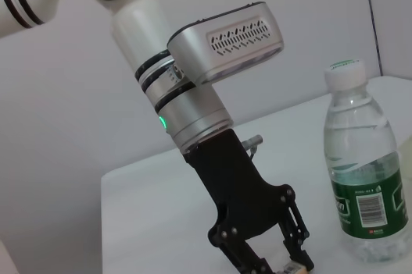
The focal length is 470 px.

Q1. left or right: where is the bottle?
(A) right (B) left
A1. (A)

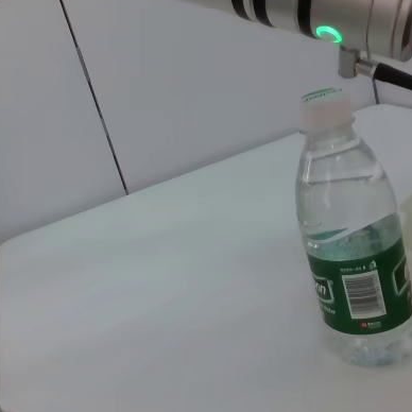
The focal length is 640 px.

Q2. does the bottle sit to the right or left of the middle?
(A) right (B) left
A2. (A)

